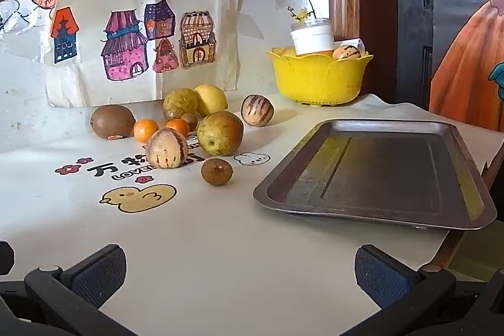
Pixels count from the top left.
Suppose the fingers open to 10 centimeters. Is the striped tan melon narrow enough to slip between them? (yes/no)
yes
To get to the brown kiwi in this view, which way must the green-yellow pear slide, left or right?
left
Across the image, toward the yellow bowl near (319, 75), which way does the green-yellow pear need to go? Left or right?
right
